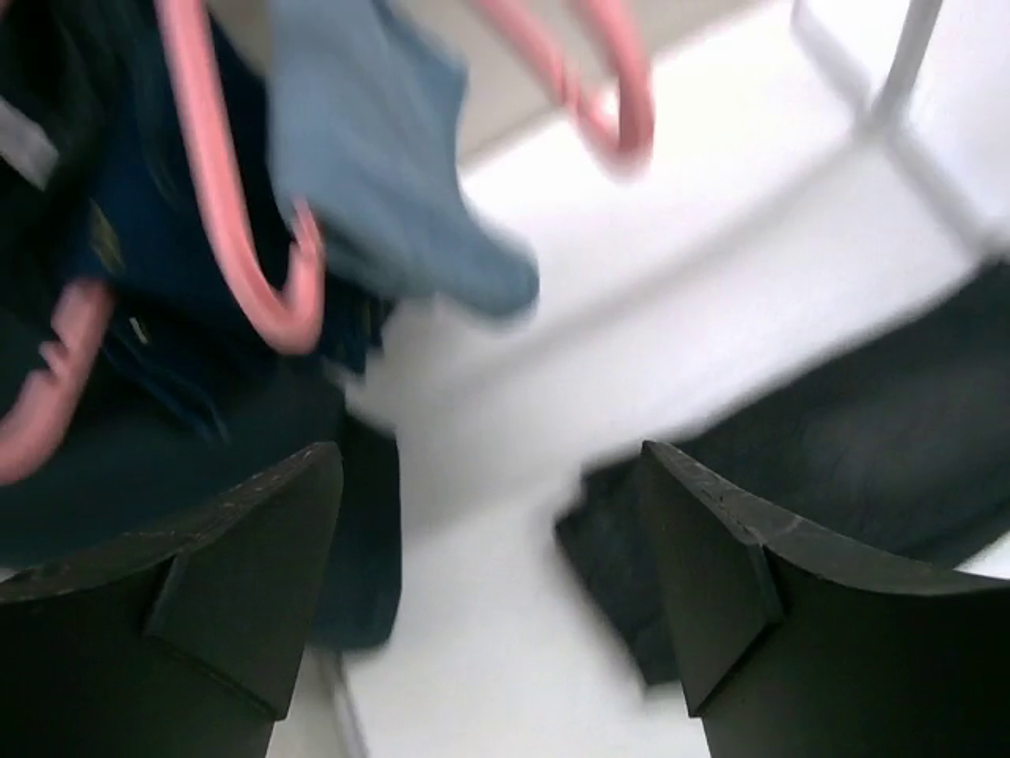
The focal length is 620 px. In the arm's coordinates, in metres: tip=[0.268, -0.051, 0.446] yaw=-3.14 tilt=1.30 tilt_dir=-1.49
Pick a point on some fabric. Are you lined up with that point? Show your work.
Fabric: at (366, 95)
Spot straight below the gripper: (627, 590)
Offset right in the image ≈ -0.102 m
Offset up in the image ≈ 0.248 m
Image right, in the arm's axes = (cos(yaw), sin(yaw)) = (cos(-3.14), sin(-3.14)) = (-1.000, -0.002)
Image up, in the arm's axes = (-sin(yaw), cos(yaw)) = (0.002, -1.000)
Move = offset right * image right + offset up * image up = -0.102 * (-1.000, -0.002) + 0.248 * (0.002, -1.000) = (0.102, -0.248) m
Goal = tip + move = (0.268, -0.051) + (0.102, -0.248) = (0.370, -0.299) m
Distance to move = sqrt(0.102^2 + (-0.248)^2) = 0.268 m
Lined up (within 0.02 m)? 0.268 >= 0.02, so no
